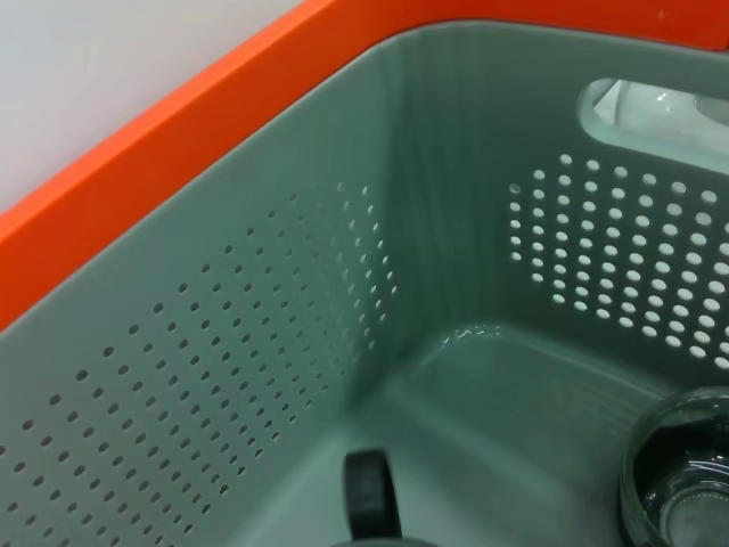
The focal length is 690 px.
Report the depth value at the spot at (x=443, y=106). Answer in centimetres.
25.6
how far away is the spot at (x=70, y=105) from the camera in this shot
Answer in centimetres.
20.3
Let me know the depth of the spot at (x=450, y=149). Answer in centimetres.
27.0
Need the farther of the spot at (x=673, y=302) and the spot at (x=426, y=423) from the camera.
spot at (x=426, y=423)
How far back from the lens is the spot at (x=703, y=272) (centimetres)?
25.4
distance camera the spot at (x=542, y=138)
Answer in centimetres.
25.3
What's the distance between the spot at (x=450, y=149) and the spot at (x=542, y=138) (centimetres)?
3.6
